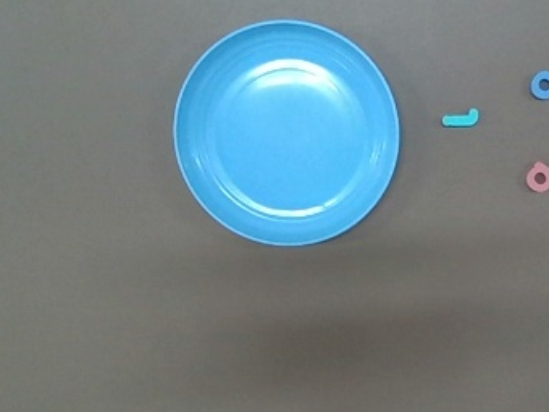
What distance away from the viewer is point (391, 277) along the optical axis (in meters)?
0.586

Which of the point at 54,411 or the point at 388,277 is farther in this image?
the point at 54,411

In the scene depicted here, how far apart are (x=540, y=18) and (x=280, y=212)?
29.3cm

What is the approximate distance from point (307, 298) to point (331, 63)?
220mm

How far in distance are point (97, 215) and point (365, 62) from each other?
11.28 inches

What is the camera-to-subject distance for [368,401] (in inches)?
23.97

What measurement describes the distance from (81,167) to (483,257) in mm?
383

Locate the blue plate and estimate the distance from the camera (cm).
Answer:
(288, 154), 57.5 cm

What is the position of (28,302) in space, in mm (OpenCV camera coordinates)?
(-231, 93, 639)

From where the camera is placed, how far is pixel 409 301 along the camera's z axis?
23.12 inches

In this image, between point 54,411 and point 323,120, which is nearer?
point 323,120

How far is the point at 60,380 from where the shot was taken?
2.126 ft

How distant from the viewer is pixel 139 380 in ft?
2.091

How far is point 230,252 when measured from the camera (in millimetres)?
604

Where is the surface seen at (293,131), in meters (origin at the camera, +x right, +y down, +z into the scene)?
(0.018, -0.067, 0.572)

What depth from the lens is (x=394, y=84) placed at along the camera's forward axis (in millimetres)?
557

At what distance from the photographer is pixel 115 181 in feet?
1.993
